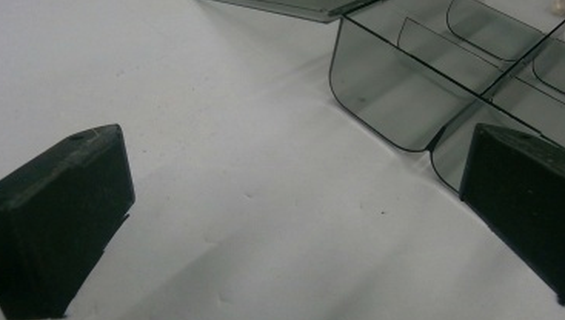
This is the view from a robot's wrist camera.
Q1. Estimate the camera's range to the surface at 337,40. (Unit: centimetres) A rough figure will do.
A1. 15

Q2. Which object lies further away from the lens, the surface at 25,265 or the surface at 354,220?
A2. surface at 354,220

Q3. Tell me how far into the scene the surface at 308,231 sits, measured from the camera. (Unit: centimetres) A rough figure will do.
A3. 13

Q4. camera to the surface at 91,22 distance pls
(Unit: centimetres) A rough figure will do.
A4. 19

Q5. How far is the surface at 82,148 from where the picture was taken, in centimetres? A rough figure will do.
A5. 7

